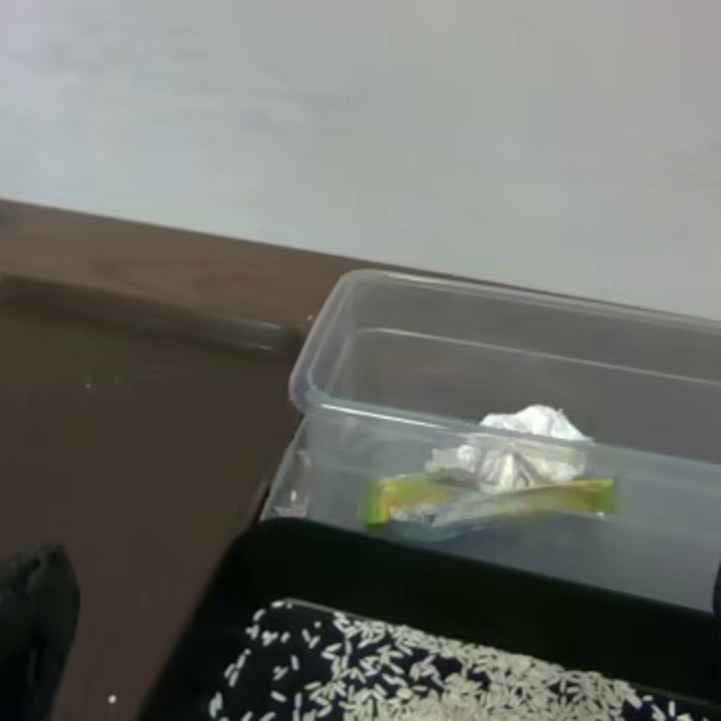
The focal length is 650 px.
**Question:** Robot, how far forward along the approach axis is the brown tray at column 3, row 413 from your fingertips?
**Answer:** Looks like 24.9 cm.

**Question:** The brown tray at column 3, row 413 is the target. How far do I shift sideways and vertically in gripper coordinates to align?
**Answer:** The gripper should go 21.9 cm left and 11.1 cm down.

